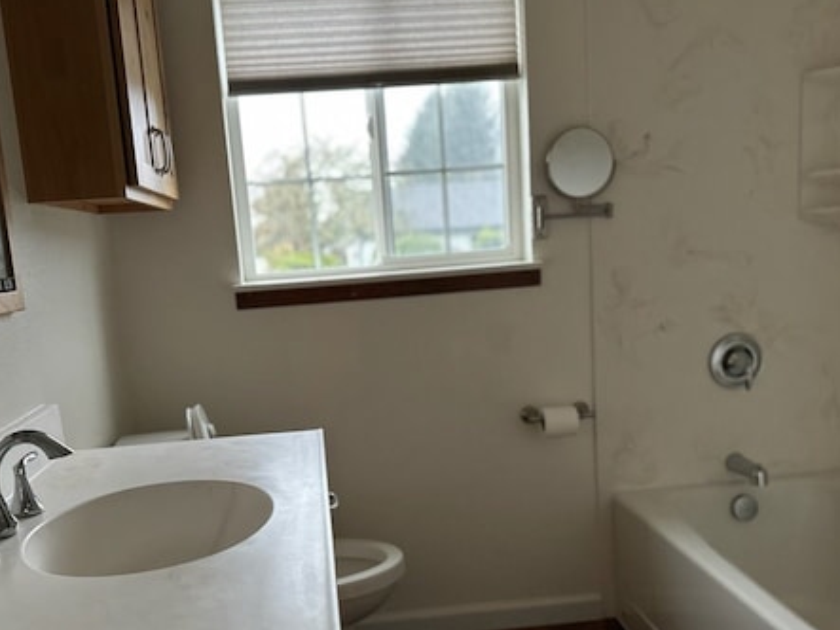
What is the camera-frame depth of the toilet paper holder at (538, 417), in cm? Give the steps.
Edges: (519, 417), (593, 411)
True size across the view ≈ 22.7 cm
Size in pixels = √((593 - 519)² + (417 - 411)²) = 74 px
Focal length ≈ 850 px
Distance = focal length · true size / size in pixels = 850 · 22.7 / 74 = 260.7 cm
